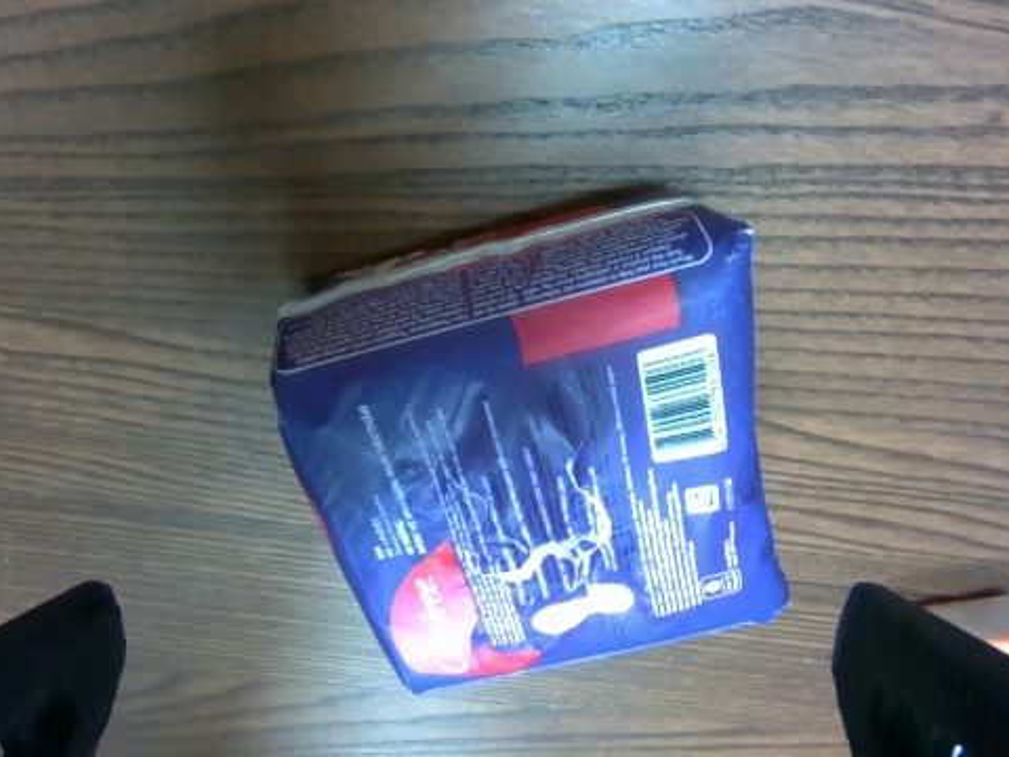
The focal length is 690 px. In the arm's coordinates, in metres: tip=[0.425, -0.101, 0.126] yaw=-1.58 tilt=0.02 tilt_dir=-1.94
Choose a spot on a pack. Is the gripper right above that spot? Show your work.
Pack: pixel (511, 375)
Where the gripper would land: (454, 383)
Gap right in the image ≈ 0.013 m
Gap up in the image ≈ 0.002 m
Image right, in the arm's axes = (cos(yaw), sin(yaw)) = (cos(-1.58), sin(-1.58)) = (-0.009, -1.000)
Image up, in the arm's axes = (-sin(yaw), cos(yaw)) = (1.000, -0.009)
Move = gap right × image right + gap up × image up = 0.013 × (-0.009, -1.000) + 0.002 × (1.000, -0.009) = (0.002, -0.013) m
Goal = tip + move = (0.425, -0.101) + (0.002, -0.013) = (0.427, -0.114) m
Length of the move = √(0.002² + (-0.013)²) = 0.013 m
Lined up (within 0.02 m)? 0.013 < 0.02, so yes
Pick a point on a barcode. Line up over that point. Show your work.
Barcode: pixel (680, 366)
Where the gripper would land: (454, 383)
Gap right in the image ≈ 0.052 m
Gap up in the image ≈ 0.004 m
Image right, in the arm's axes = (cos(yaw), sin(yaw)) = (cos(-1.58), sin(-1.58)) = (-0.009, -1.000)
Image up, in the arm's axes = (-sin(yaw), cos(yaw)) = (1.000, -0.009)
Move = gap right × image right + gap up × image up = 0.052 × (-0.009, -1.000) + 0.004 × (1.000, -0.009) = (0.004, -0.052) m
Goal = tip + move = (0.425, -0.101) + (0.004, -0.052) = (0.429, -0.153) m
Length of the move = √(0.004² + (-0.052)²) = 0.052 m
Lined up to begin with (within 0.02 m)? 0.052 ≥ 0.02, so no
